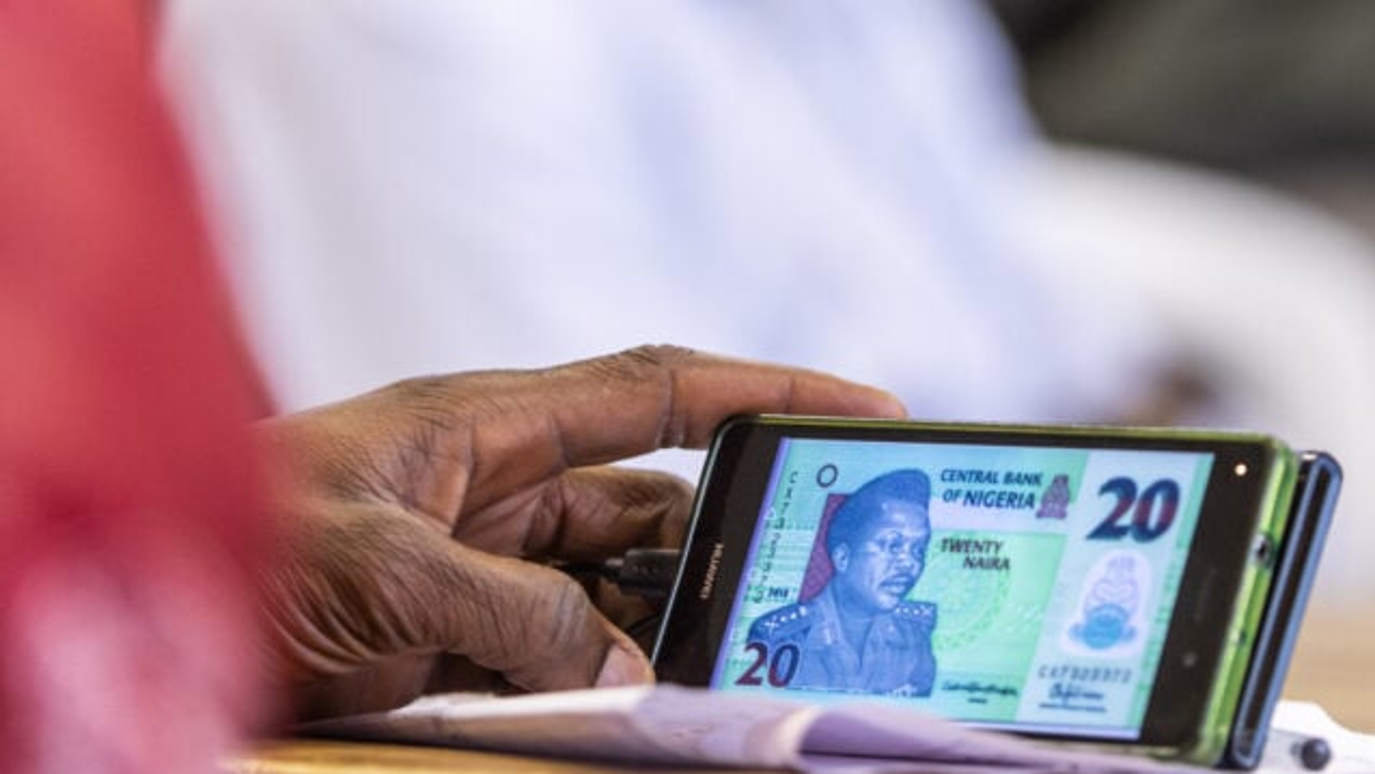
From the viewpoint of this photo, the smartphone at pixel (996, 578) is 30.8 inches away.
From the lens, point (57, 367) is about 19.7 inches away.
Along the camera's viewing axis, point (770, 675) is 31.8 inches out.
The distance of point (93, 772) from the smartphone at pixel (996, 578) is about 11.9 inches.
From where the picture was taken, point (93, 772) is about 20.5 inches away.
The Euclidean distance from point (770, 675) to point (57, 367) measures 12.9 inches.
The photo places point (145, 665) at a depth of 20.6 inches.
